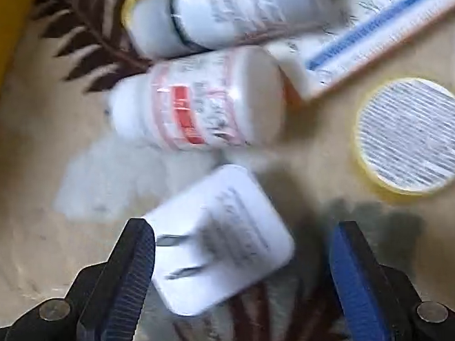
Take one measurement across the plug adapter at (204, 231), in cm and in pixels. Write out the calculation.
Physical size ~ 3.9 cm
Edge pixels: (181, 192), (241, 291)
Size in the image = sqrt((241 - 181)**2 + (291 - 192)**2) = 116 px
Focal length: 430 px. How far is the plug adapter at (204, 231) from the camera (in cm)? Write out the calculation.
Depth = focal length * physical size / size in the image = 430 * 3.9 / 116 = 14.5 cm
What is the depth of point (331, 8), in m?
0.152
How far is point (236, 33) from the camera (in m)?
0.152
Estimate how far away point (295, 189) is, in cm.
16.2
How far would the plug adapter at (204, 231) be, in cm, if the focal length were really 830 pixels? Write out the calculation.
Depth = focal length * physical size / size in the image = 830 * 3.9 / 116 = 27.9 cm
